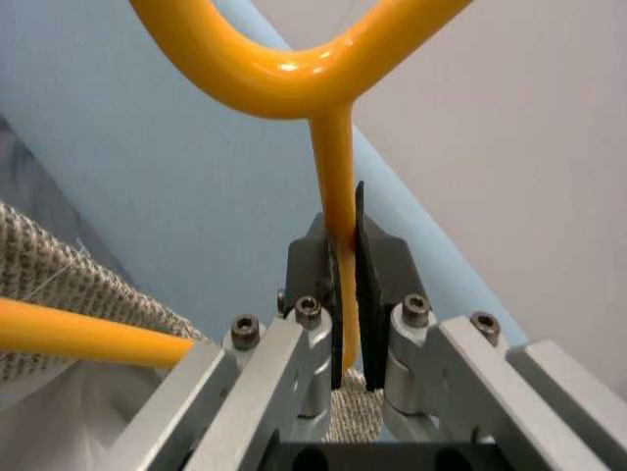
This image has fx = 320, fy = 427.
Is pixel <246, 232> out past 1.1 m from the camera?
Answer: nope
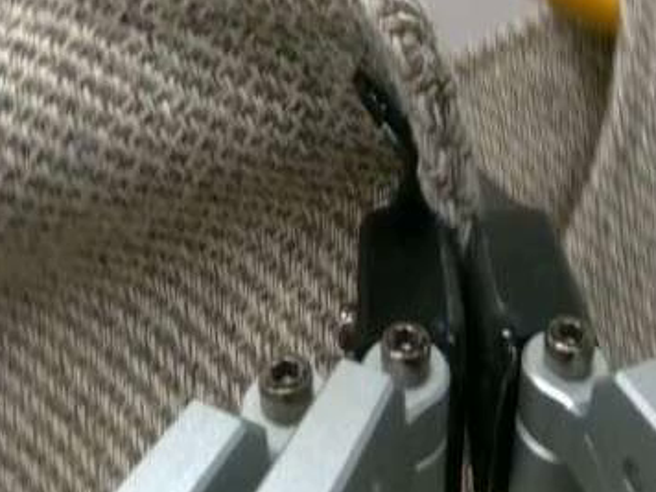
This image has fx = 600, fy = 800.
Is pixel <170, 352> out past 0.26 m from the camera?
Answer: nope
